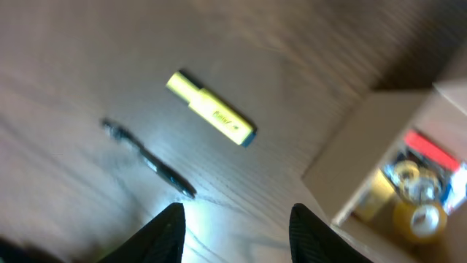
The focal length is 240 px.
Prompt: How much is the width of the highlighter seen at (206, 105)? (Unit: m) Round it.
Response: Approximately 0.03 meters.

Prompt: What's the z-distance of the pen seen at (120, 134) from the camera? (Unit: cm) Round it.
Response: Somewhere near 28 centimeters.

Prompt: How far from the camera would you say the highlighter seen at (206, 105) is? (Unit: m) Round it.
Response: 0.27 meters or so.

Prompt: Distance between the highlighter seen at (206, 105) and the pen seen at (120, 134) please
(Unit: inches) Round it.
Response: About 4 inches, straight-line.

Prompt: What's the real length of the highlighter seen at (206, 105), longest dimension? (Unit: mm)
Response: Approximately 114 millimeters.

